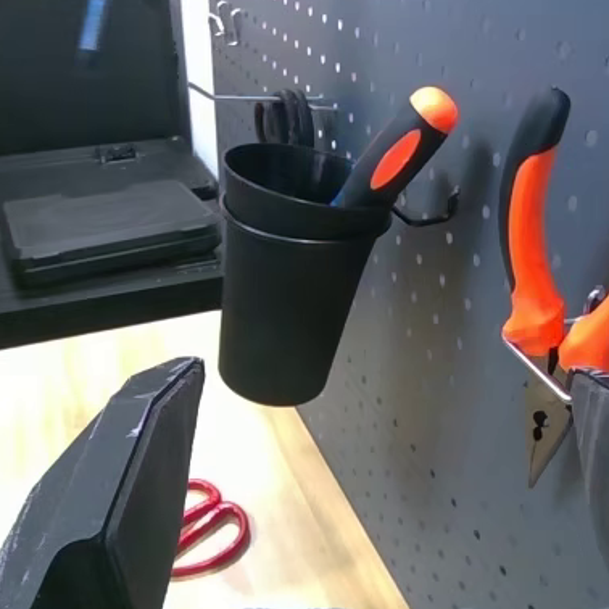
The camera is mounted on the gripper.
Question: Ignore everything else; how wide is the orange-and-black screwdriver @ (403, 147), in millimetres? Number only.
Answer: 23

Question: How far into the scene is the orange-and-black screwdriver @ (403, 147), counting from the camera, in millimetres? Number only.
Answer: 269

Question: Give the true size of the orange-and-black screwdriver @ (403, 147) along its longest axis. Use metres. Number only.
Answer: 0.061

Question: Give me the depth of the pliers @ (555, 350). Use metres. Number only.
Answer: 0.227

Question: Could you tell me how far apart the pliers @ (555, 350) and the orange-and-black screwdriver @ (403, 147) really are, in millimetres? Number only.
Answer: 107

